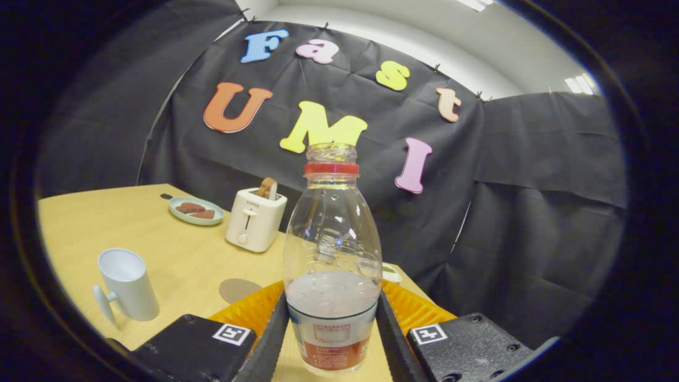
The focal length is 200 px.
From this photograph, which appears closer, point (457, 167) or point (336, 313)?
point (336, 313)

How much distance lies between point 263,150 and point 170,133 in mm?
564

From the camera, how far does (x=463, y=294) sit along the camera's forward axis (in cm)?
74.4

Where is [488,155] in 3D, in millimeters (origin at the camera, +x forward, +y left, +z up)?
(937, -872, 254)

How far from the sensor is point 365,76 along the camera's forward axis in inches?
36.18

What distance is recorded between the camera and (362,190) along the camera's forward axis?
878 millimetres

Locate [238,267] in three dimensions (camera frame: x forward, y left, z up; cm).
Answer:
(38.5, 22.8, -19.5)

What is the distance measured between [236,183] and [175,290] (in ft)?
2.097

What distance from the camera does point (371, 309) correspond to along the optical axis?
0.098m

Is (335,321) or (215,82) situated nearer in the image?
(335,321)

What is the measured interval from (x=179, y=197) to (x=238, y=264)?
0.429 metres

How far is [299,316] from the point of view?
9.2 centimetres

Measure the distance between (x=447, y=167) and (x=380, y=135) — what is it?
1.351 ft

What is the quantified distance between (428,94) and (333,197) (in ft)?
3.977

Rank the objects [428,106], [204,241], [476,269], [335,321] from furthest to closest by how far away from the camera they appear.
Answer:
[428,106], [476,269], [204,241], [335,321]

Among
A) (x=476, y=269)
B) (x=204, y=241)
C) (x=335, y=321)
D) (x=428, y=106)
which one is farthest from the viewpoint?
(x=428, y=106)

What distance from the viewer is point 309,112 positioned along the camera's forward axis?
0.859 m

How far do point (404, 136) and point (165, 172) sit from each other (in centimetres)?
121.7

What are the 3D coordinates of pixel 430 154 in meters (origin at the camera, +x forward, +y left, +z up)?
(0.944, -0.464, 0.215)

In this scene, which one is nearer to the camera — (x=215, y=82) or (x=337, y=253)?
(x=337, y=253)

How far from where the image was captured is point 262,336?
63mm

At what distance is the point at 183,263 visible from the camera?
30.1 centimetres

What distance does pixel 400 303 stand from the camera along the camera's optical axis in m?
0.096
